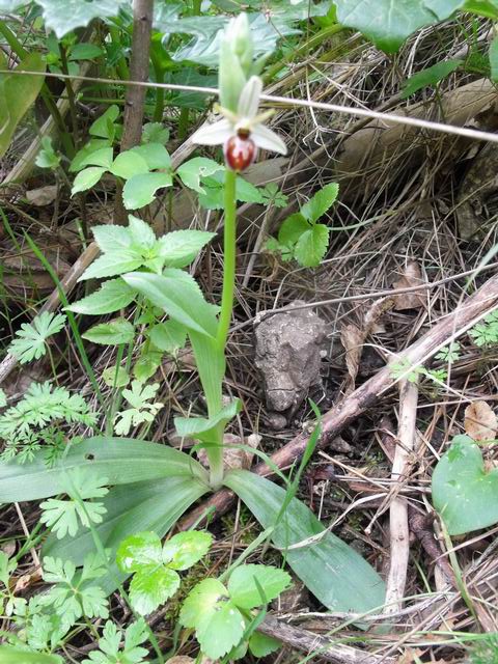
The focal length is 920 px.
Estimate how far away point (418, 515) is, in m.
0.406
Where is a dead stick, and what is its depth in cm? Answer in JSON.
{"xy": [399, 500], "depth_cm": 41.1}
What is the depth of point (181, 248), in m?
0.416
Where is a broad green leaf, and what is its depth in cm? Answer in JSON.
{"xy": [130, 520], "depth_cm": 40.3}
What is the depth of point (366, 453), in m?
0.442
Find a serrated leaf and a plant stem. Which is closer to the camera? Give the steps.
Serrated leaf: at (105, 299), depth ≈ 42.3 cm
Plant stem: at (227, 259), depth ≈ 36.3 cm
Depths: 36.3 < 42.3
Closer: plant stem
